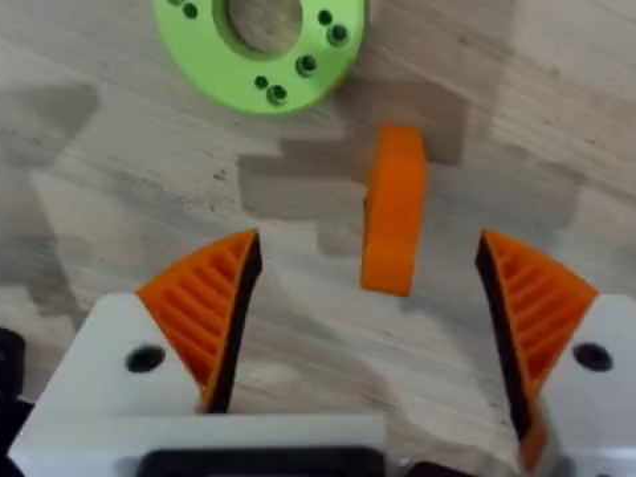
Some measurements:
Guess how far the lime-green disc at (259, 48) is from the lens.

Roughly 23.4 cm from the viewpoint.

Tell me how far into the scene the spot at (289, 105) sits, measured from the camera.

I'd say 22.7 cm.

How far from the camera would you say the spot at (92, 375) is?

The spot at (92, 375) sits about 11.5 cm away.

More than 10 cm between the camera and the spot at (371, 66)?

yep

